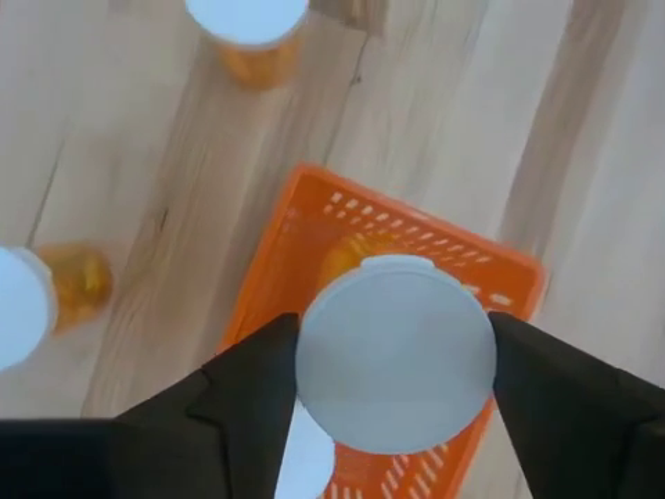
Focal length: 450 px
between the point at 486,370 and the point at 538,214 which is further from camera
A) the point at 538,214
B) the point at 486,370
A
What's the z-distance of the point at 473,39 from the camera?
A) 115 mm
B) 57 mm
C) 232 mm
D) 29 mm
C
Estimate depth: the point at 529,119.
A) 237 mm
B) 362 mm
A
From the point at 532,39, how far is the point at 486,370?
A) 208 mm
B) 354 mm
A
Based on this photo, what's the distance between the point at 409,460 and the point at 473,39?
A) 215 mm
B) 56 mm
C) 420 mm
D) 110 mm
A
